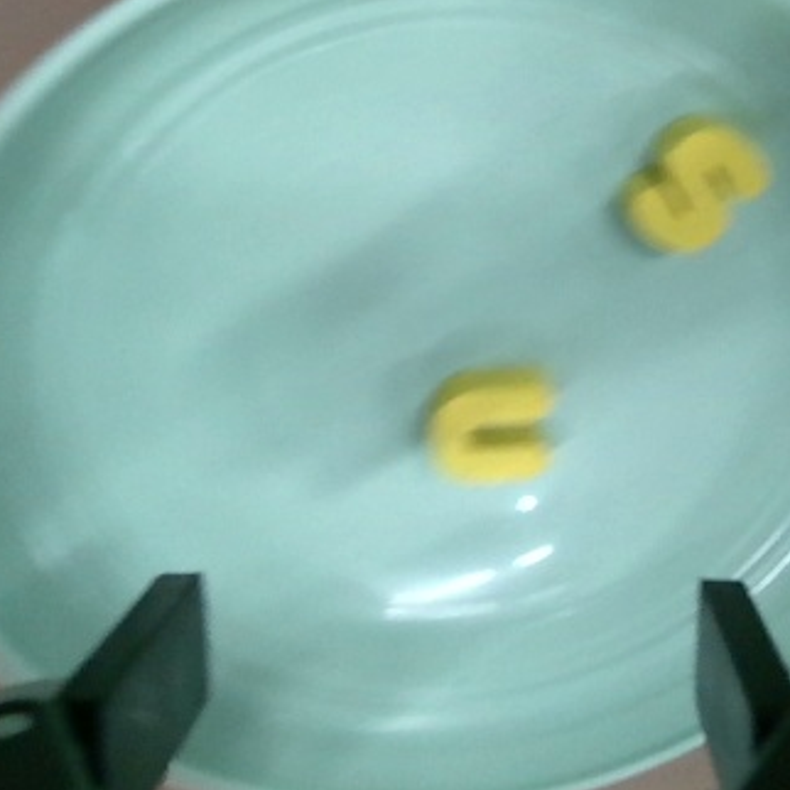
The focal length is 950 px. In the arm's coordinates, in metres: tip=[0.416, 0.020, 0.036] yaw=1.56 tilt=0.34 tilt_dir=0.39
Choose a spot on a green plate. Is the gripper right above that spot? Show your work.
Green plate: at (310, 185)
Going straight down, the gripper lands at: (441, 472)
Error right in the picture ~ -0.020 m
Error up in the picture ~ 0.066 m
Picture right, in the arm's axes = (cos(yaw), sin(yaw)) = (cos(1.56), sin(1.56)) = (0.011, 1.000)
Picture up, in the arm's axes = (-sin(yaw), cos(yaw)) = (-1.000, 0.011)
Move = error right * picture right + error up * picture up = -0.020 * (0.011, 1.000) + 0.066 * (-1.000, 0.011) = (-0.066, -0.019) m
Goal = tip + move = (0.416, 0.020) + (-0.066, -0.019) = (0.350, 0.001) m
Length of the move = sqrt((-0.066)**2 + (-0.019)**2) = 0.069 m
Lined up (within 0.02 m)? 0.069 >= 0.02, so no
